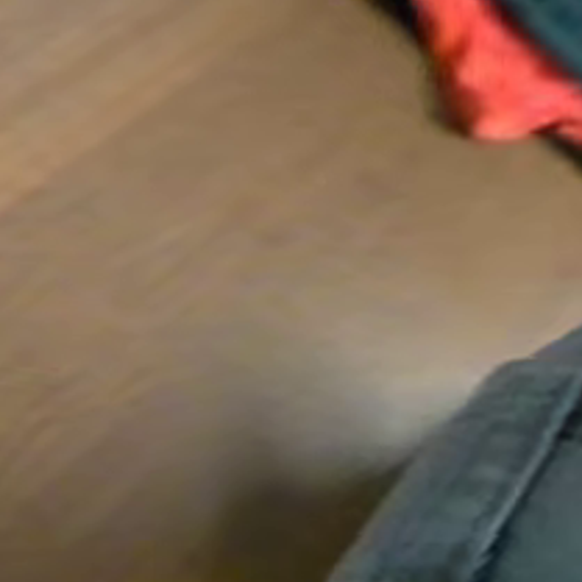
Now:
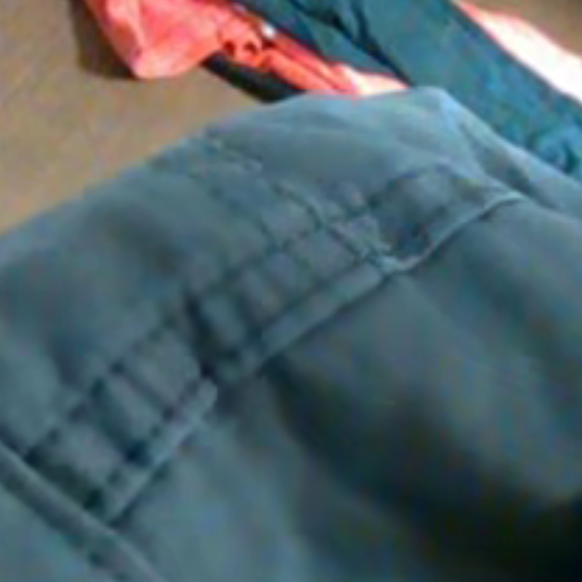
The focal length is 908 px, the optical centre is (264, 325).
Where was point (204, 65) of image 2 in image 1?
[537, 133]
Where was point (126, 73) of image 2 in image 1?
[464, 131]
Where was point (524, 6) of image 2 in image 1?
out of view
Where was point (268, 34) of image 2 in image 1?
out of view
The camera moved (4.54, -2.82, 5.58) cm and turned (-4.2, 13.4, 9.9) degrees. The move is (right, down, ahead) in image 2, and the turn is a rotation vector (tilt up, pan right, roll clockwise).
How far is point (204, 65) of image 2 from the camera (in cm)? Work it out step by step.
Match in image 1: (537, 133)
Lens distortion: small
With the camera's turn undone = (537, 133) rotated by (4.2, -13.4, -9.9) degrees = (279, 45)
Shift in x = 279 - 204 = 75 px
Pixels from centre = 279 - 264 = 15 px
Depth = (focal length · move right - pixels from centre · move ahead) / shift = (908 · 4.54 - 15 · 5.58) / 75 = (4122.32 - 83.7) / 75 = 4038.62 / 75 = 53.8 cm
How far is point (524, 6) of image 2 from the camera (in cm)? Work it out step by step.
Match in image 1: out of view, so can't triangulate
Estimated depth ≈ 76.8 cm
